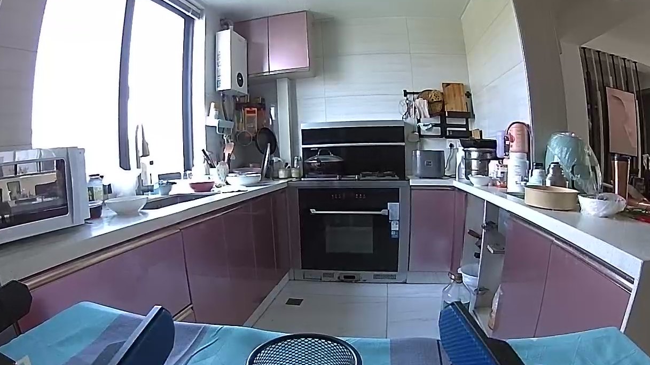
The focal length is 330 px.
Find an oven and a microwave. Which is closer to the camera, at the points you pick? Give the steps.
Oven: pixel (352, 232), depth ≈ 244.1 cm
Microwave: pixel (34, 191), depth ≈ 68.1 cm
Depths: 68.1 < 244.1
Closer to the camera: microwave
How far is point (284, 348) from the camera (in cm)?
26.7
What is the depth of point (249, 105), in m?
2.829
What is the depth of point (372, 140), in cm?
269.8
